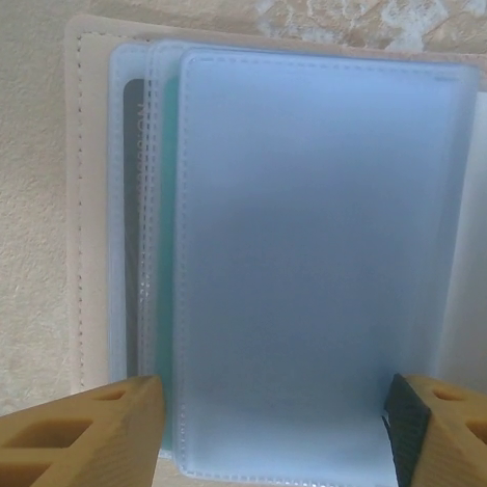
| in-hand camera vertical offset from the gripper axis to the tan cover at (92,36) | 7.4 cm up |
| gripper advance needed to reach the tan cover at (92,36) | 3.8 cm |
| the tan cover at (92,36) left-right relation to gripper | Left |
